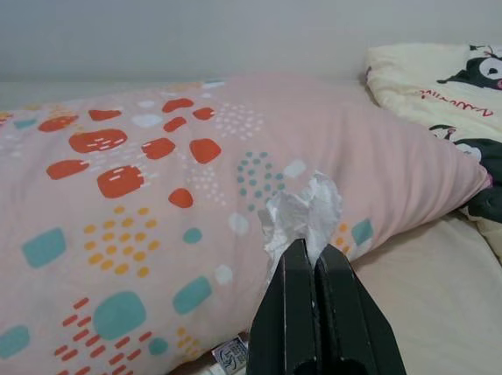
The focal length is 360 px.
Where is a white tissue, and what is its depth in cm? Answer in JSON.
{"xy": [308, 216], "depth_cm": 11.1}
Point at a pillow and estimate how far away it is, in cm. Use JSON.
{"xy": [135, 192], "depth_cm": 28.5}
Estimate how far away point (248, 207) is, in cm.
30.7
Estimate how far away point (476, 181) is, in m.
0.440
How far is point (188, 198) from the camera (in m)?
0.294
